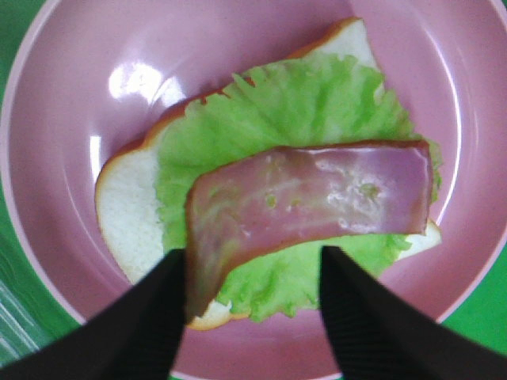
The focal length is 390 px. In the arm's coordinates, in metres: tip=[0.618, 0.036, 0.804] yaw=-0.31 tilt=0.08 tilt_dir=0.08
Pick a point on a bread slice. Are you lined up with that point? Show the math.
Bread slice: at (127, 205)
Going straight down, the gripper lands at: (247, 246)
Offset right in the image ≈ -0.046 m
Offset up in the image ≈ 0.003 m
Image right, in the arm's axes = (cos(yaw), sin(yaw)) = (cos(-0.31), sin(-0.31)) = (0.952, -0.305)
Image up, in the arm's axes = (-sin(yaw), cos(yaw)) = (0.305, 0.952)
Move = offset right · image right + offset up · image up = -0.046 · (0.952, -0.305) + 0.003 · (0.305, 0.952) = (-0.043, 0.017) m
Goal = tip + move = (0.618, 0.036) + (-0.043, 0.017) = (0.575, 0.053) m
Distance to move = √((-0.043)² + 0.017²) = 0.046 m
Lined up (within 0.02 m)? 0.046 ≥ 0.02, so no
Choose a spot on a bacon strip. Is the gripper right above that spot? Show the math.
Bacon strip: at (275, 199)
Going straight down, the gripper lands at: (247, 246)
Offset right in the image ≈ 0.012 m
Offset up in the image ≈ 0.013 m
Image right, in the arm's axes = (cos(yaw), sin(yaw)) = (cos(-0.31), sin(-0.31)) = (0.952, -0.305)
Image up, in the arm's axes = (-sin(yaw), cos(yaw)) = (0.305, 0.952)
Move = offset right · image right + offset up · image up = 0.012 · (0.952, -0.305) + 0.013 · (0.305, 0.952) = (0.015, 0.009) m
Goal = tip + move = (0.618, 0.036) + (0.015, 0.009) = (0.633, 0.045) m
Distance to move = √(0.015² + 0.009²) = 0.017 m
Lined up (within 0.02 m)? 0.017 < 0.02, so yes
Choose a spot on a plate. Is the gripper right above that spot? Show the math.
Plate: at (101, 66)
Going straight down, the gripper lands at: (247, 246)
Offset right in the image ≈ -0.055 m
Offset up in the image ≈ 0.057 m
Image right, in the arm's axes = (cos(yaw), sin(yaw)) = (cos(-0.31), sin(-0.31)) = (0.952, -0.305)
Image up, in the arm's axes = (-sin(yaw), cos(yaw)) = (0.305, 0.952)
Move = offset right · image right + offset up · image up = -0.055 · (0.952, -0.305) + 0.057 · (0.305, 0.952) = (-0.035, 0.071) m
Goal = tip + move = (0.618, 0.036) + (-0.035, 0.071) = (0.583, 0.107) m
Distance to move = √((-0.035)² + 0.071²) = 0.079 m
Lined up (within 0.02 m)? 0.079 ≥ 0.02, so no
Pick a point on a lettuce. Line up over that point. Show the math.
Lettuce: at (315, 99)
Going straight down, the gripper lands at: (247, 246)
Offset right in the image ≈ 0.028 m
Offset up in the image ≈ 0.048 m
Image right, in the arm's axes = (cos(yaw), sin(yaw)) = (cos(-0.31), sin(-0.31)) = (0.952, -0.305)
Image up, in the arm's axes = (-sin(yaw), cos(yaw)) = (0.305, 0.952)
Move = offset right · image right + offset up · image up = 0.028 · (0.952, -0.305) + 0.048 · (0.305, 0.952) = (0.041, 0.037) m
Goal = tip + move = (0.618, 0.036) + (0.041, 0.037) = (0.659, 0.073) m
Distance to move = √(0.041² + 0.037²) = 0.055 m
Lined up to begin with (within 0.02 m)? 0.055 ≥ 0.02, so no
